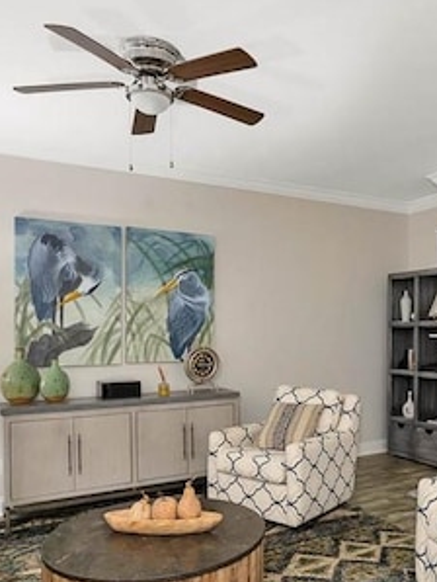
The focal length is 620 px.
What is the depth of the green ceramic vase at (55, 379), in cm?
413.3
